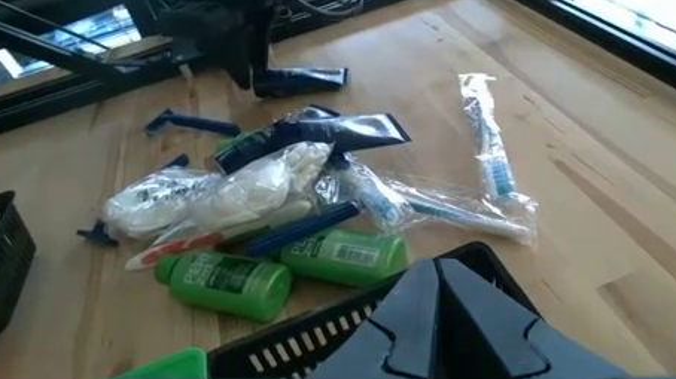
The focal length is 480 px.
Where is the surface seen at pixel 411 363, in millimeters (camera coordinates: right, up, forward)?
(10, -22, 61)

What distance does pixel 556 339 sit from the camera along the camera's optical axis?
65 mm

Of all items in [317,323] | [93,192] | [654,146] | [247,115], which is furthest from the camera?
[247,115]

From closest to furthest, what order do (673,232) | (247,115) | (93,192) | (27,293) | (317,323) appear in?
1. (317,323)
2. (673,232)
3. (27,293)
4. (93,192)
5. (247,115)

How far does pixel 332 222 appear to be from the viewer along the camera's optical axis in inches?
12.89

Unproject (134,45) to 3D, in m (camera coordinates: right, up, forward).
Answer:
(-0.292, 0.211, 0.744)

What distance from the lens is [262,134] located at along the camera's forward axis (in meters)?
0.388

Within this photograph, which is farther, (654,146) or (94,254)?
(94,254)

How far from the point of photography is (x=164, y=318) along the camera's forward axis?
34.1 centimetres

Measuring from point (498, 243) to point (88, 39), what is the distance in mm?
712

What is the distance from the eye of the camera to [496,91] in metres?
0.444

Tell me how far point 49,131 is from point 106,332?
363 mm

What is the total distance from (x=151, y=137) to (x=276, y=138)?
22.5 cm

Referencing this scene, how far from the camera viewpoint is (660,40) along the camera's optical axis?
0.407 metres

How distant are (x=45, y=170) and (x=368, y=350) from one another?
568 mm

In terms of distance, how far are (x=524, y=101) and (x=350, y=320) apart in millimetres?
278

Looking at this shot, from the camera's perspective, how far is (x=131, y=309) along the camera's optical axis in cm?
35.5

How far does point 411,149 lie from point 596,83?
18.1 cm

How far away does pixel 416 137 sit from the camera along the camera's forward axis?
16.59 inches

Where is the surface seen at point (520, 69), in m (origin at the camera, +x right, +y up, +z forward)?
(0.182, 0.120, 0.462)

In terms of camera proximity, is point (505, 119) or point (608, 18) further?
point (608, 18)

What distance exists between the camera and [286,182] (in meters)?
0.311

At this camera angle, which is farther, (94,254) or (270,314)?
(94,254)
